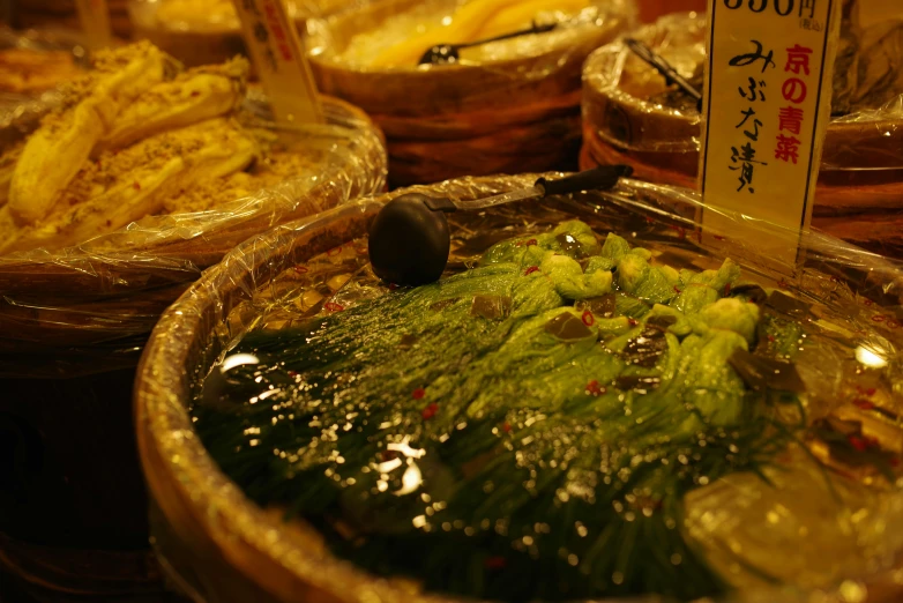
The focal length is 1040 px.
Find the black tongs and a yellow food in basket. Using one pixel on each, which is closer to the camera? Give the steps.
Black tongs: at (428, 232), depth ≈ 83.3 cm
Yellow food in basket: at (79, 129), depth ≈ 102.8 cm
Comparison: 83.3 < 102.8
Closer: black tongs
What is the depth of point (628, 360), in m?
0.730
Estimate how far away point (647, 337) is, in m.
0.744
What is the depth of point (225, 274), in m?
0.820
